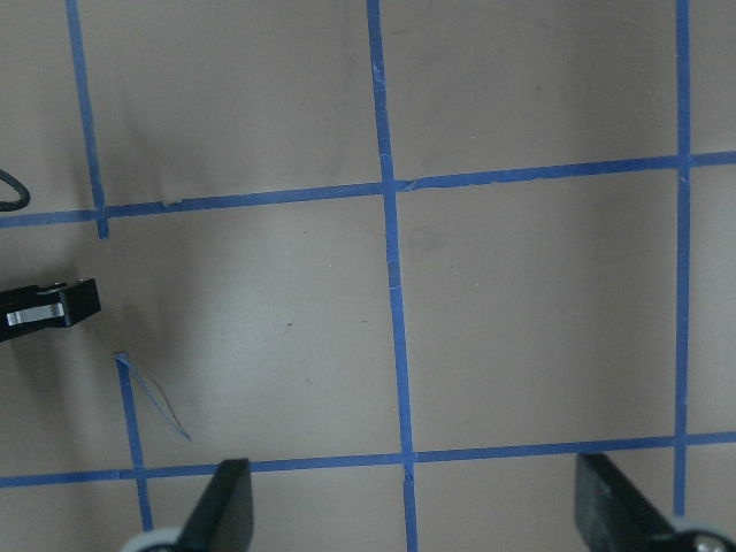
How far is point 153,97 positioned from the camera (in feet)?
1.442

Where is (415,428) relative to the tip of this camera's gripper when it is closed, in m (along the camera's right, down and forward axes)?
(0.029, 0.078, 0.316)

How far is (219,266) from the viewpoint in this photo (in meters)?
0.460

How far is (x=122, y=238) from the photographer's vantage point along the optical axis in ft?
1.507

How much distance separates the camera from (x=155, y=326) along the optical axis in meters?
0.470

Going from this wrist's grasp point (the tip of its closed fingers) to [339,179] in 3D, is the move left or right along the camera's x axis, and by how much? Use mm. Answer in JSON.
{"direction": "left", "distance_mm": 37}

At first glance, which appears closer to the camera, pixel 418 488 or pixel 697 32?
pixel 697 32

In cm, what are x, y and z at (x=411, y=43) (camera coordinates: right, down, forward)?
(3.2, -18.5, 42.5)

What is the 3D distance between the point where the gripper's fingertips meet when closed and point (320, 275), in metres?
0.308

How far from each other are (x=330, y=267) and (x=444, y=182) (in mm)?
119

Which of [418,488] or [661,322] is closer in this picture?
[661,322]

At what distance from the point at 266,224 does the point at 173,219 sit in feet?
0.262

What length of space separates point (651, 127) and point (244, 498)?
1.396ft

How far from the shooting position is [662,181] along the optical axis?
1.423 ft

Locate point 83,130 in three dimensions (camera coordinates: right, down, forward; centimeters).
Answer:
(-24.0, -12.2, 44.6)

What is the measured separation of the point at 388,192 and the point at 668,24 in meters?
0.254

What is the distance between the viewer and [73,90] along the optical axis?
17.38 inches

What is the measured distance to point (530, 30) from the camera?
0.420 metres

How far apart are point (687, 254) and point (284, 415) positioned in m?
0.370

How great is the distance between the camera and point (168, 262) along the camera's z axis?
1.513 ft

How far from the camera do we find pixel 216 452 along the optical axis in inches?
19.18

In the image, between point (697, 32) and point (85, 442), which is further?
point (85, 442)

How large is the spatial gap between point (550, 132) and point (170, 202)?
12.56 inches

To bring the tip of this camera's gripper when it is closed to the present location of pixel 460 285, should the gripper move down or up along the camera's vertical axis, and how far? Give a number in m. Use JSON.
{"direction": "up", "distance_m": 0.049}

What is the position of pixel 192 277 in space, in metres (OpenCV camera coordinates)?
(-0.154, 0.001, 0.462)
